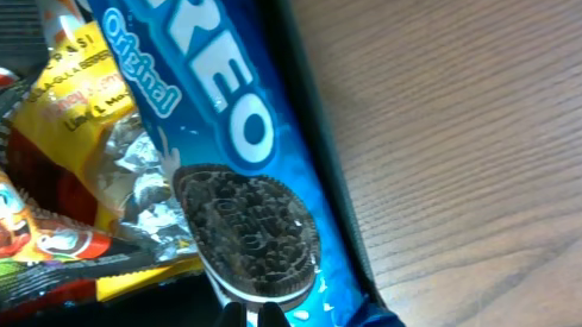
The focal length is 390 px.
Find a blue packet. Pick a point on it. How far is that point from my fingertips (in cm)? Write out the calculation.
Where the fingertips would meet: pixel (244, 321), depth ~ 9.5 cm
Blue packet: pixel (176, 16), depth ~ 9.9 cm
Ahead = object depth - fingertip depth = 9.9 - 9.5 = 0.4 cm
Right of the fingertips ~ -1.8 cm
Down from the fingertips ~ -7.7 cm
Total distance = sqrt(ahead**2 + right**2 + down**2) = sqrt(0.4**2 + (-1.8)**2 + (-7.7)**2) = 7.9 cm
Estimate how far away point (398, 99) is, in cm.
18.5
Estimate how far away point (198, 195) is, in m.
0.11
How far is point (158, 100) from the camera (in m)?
0.11
